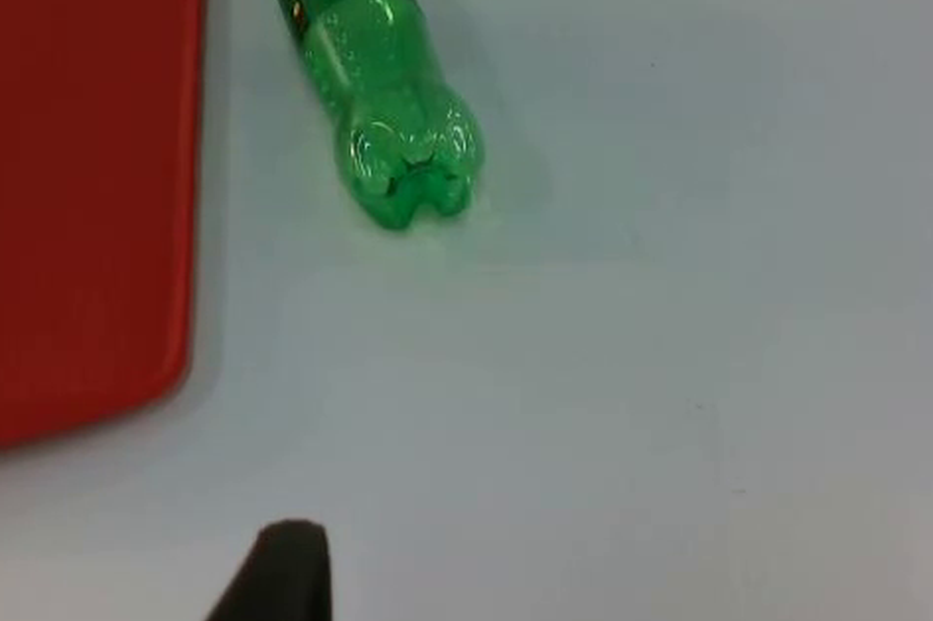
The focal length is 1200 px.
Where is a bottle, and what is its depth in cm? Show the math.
Pixel: (407, 133)
Edges: (306, 68), (422, 12)
Apparent span = √((422 − 306)² + (68 − 12)²) = 129 px
Real span ≈ 5.7 cm
Depth = focal length × real span ÷ apparent span = 1200 × 5.7 ÷ 129 = 53.0 cm
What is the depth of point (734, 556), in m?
0.412
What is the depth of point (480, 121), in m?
0.560
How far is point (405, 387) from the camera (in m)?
0.465
